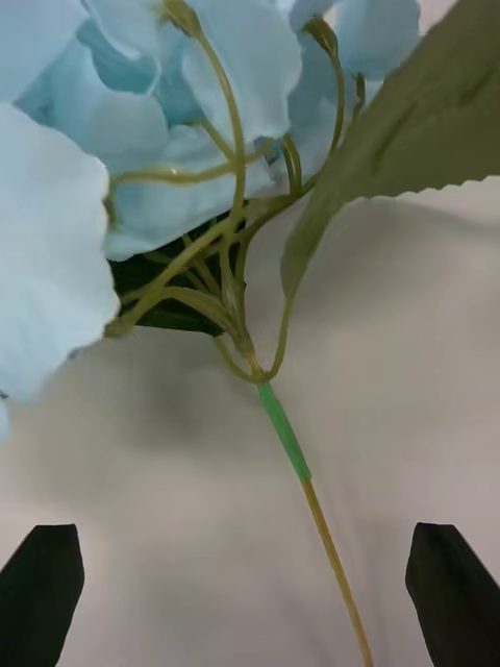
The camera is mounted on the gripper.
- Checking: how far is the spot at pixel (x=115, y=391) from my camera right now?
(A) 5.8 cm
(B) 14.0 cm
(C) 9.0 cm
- B
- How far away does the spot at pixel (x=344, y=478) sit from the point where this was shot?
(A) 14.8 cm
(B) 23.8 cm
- A
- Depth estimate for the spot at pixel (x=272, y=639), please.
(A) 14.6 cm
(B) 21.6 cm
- A
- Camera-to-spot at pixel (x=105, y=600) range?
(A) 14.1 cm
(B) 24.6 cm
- A
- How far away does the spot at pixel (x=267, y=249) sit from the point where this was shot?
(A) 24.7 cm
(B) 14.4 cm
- B
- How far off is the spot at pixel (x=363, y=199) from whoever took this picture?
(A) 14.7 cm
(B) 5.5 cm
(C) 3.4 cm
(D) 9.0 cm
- A
